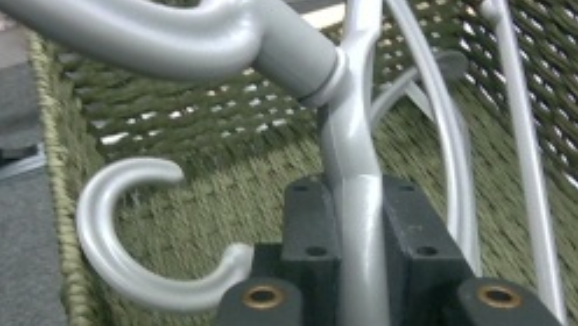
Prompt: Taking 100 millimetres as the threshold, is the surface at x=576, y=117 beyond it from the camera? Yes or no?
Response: yes

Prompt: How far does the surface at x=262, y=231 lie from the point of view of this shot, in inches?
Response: approximately 11.1 inches

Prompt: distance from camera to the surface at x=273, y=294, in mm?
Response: approximately 72 millimetres

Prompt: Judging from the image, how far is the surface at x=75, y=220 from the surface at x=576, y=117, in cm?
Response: approximately 25.0 centimetres

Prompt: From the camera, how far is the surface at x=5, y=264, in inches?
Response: approximately 38.3 inches

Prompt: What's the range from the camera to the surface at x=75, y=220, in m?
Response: approximately 0.160 metres

